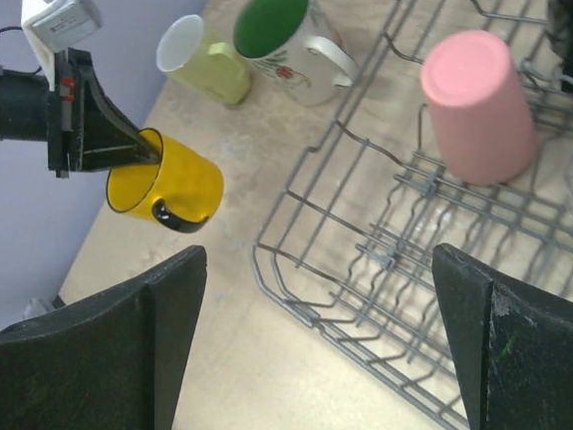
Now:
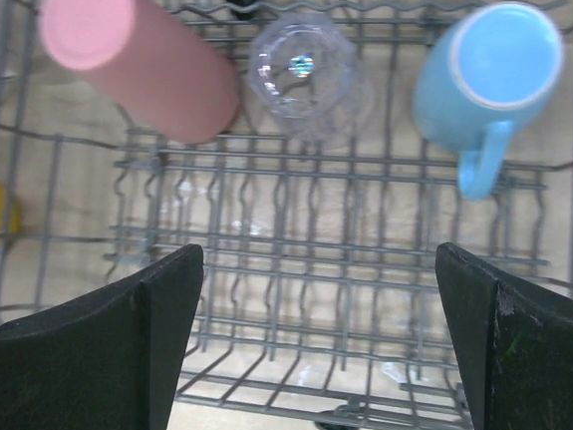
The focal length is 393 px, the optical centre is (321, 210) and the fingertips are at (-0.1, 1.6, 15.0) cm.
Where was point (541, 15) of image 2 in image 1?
out of view
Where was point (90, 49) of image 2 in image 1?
[456, 92]
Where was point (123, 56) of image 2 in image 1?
[480, 104]
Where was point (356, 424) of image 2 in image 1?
out of view
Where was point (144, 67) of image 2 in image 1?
[488, 116]
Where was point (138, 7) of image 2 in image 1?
[509, 70]
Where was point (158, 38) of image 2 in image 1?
[510, 96]
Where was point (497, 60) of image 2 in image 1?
out of view
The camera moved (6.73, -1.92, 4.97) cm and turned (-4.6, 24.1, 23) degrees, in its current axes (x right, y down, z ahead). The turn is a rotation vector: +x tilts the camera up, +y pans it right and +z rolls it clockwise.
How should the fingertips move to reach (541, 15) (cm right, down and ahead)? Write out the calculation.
In image 1: out of view, so can't triangulate
Depth by eye ≈ 20.0 cm
Right of the camera ≈ 11.4 cm
Down from the camera ≈ -10.1 cm
Offset = (right, down, depth) − fingertips = (11.4, -10.1, 20.0) − (-0.1, 1.6, 15.0) = (11.5, -11.7, 5.0) cm
Between the fingers? no
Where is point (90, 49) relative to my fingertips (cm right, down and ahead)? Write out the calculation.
In image 1: (456, 92)
Lens distortion: small
Corrected for the turn = (456, 92) rotated by (4.6, -24.1, -23) degrees = (228, 50)
Disparity in x = 228 − 90 = 138 px
Pixels from centre = 228 − 321 = -93 px
Depth = (focal length × move right − pixels from centre × move ahead) / disparity = (393 × 6.73 − (-93) × 4.97) / 138 = (2644.89 − (-462.21)) / 138 = 3107.1 / 138 = 22.5 cm
Right of the camera ≈ -13.5 cm
Down from the camera ≈ -9.4 cm
Offset = (right, down, depth) − fingertips = (-13.5, -9.4, 22.5) − (-0.1, 1.6, 15.0) = (-13.4, -11.0, 7.5) cm
Between the fingers? no
